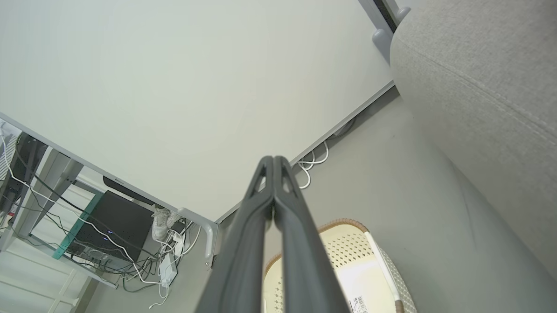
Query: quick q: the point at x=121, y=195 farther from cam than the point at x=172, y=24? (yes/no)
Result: Yes
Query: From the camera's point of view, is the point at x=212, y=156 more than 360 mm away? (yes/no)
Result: Yes
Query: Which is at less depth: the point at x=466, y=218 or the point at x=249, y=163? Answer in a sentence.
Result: Comparing the point at x=466, y=218 and the point at x=249, y=163, the smaller distance from the camera belongs to the point at x=466, y=218.
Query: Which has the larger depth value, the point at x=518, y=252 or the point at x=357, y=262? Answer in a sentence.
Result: Of the pair the point at x=518, y=252 and the point at x=357, y=262, the one farther out is the point at x=357, y=262.
